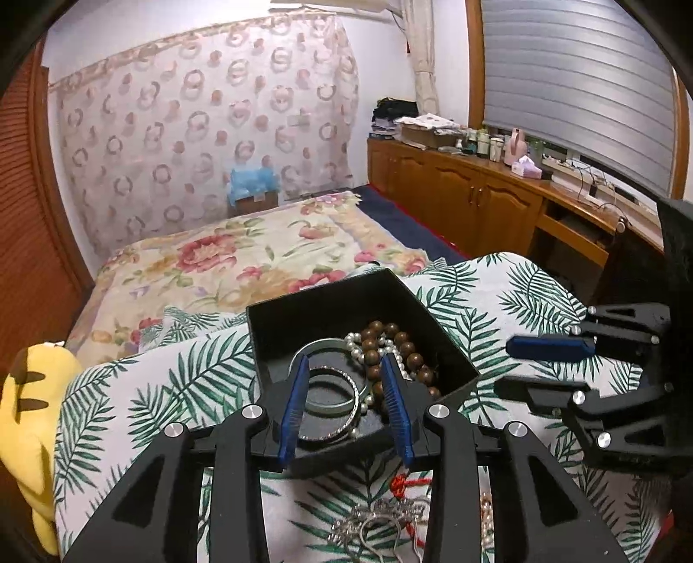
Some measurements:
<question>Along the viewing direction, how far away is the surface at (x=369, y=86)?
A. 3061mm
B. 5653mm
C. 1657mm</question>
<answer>C.</answer>
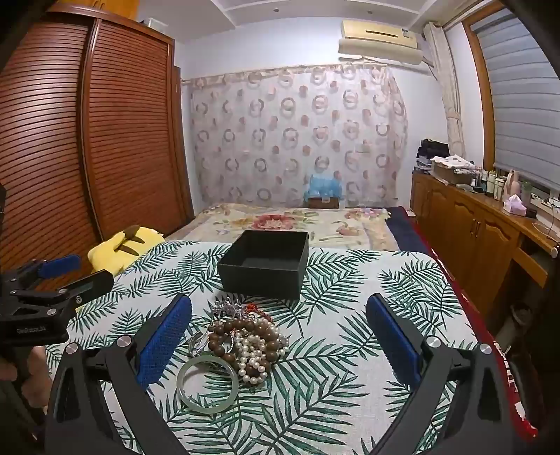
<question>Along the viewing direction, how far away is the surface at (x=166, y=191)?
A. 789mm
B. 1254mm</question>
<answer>B.</answer>
